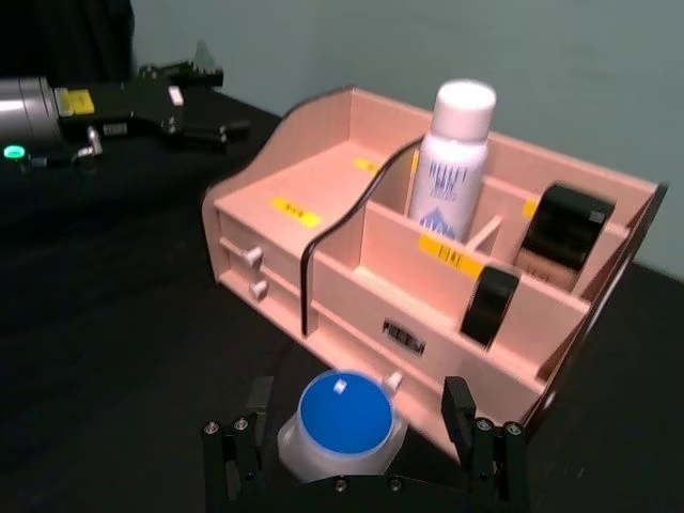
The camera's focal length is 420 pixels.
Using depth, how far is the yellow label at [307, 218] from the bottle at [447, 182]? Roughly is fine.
113 mm

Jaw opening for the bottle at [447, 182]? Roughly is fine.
40 mm

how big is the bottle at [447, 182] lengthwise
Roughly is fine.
98 mm

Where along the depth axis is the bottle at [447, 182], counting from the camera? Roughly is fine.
266 mm

